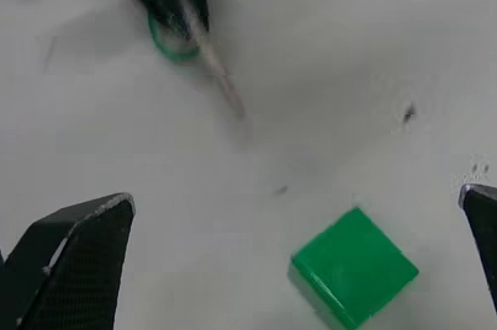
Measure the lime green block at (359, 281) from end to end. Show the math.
Real span: about 2.9 cm
Opposite edges: (317, 237), (383, 306)
Apparent span = sqrt((383 - 317)^2 + (306 - 237)^2) = 95 px
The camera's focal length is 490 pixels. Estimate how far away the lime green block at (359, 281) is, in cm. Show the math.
Depth = focal length * real span / apparent span = 490 * 2.9 / 95 = 15.0 cm
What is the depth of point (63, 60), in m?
0.211
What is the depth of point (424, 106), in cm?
19.8
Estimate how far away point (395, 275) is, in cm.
14.7
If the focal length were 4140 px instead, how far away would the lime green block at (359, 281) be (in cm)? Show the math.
Depth = focal length * real span / apparent span = 4140 * 2.9 / 95 = 126.4 cm
